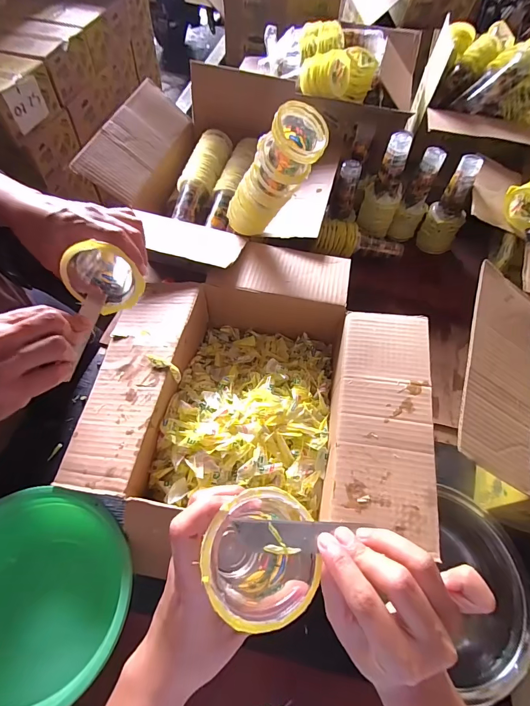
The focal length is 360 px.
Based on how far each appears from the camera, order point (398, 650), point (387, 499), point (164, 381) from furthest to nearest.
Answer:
1. point (164, 381)
2. point (387, 499)
3. point (398, 650)

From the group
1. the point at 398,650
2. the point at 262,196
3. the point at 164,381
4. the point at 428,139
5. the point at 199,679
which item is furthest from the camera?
the point at 428,139

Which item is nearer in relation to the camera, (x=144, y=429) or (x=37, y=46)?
(x=144, y=429)

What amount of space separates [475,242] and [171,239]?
74.6 centimetres

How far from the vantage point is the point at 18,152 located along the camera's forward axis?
1063 millimetres

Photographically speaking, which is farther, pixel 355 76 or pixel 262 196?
pixel 355 76

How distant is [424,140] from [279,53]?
40.1cm

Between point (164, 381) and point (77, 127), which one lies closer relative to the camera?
point (164, 381)

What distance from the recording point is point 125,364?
1.727 ft

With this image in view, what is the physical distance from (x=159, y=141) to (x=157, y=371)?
0.553m

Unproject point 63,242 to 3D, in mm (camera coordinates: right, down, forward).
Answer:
(-186, -102, 334)

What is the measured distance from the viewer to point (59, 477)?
46.5cm

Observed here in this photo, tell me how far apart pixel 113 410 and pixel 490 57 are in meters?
1.129

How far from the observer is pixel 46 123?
1113mm

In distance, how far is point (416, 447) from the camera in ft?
1.460

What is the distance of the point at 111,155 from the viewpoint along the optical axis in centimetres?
68.5

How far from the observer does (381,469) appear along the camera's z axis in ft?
1.435

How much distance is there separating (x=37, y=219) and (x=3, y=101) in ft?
3.208

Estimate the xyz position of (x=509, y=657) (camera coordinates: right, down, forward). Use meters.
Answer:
(0.280, 0.348, 0.414)

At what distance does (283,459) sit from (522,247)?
0.618 meters

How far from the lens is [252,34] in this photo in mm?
1094

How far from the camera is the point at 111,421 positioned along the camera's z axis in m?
0.482

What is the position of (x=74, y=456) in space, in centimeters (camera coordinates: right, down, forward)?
(-24.9, 13.4, 47.2)
